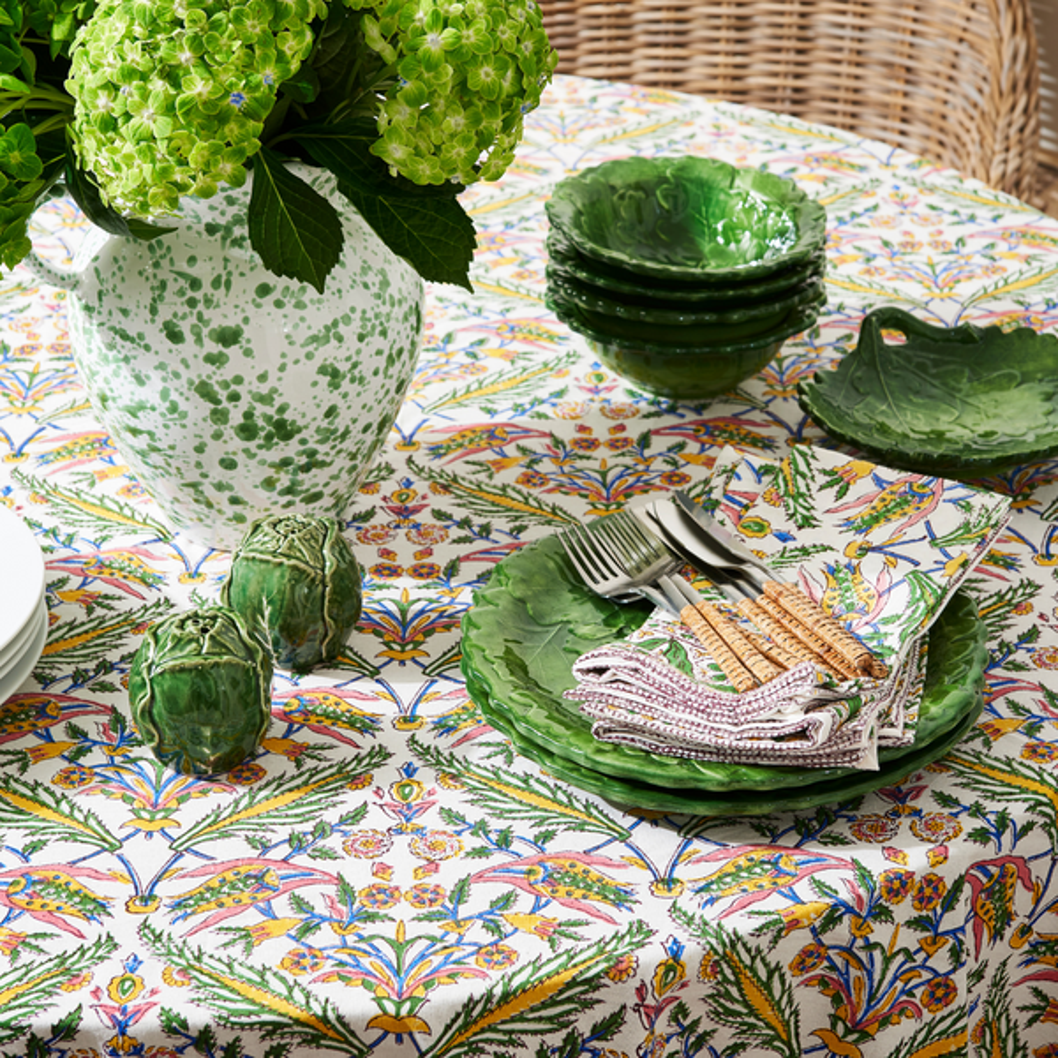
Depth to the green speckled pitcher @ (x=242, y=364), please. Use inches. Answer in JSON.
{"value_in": 41.0}
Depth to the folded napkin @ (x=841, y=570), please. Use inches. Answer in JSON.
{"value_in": 41.9}
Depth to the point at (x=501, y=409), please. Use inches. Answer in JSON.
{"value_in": 52.1}
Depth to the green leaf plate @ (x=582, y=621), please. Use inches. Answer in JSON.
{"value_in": 41.9}
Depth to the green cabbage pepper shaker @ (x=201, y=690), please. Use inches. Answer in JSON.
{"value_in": 37.5}
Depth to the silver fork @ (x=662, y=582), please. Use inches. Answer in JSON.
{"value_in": 42.0}
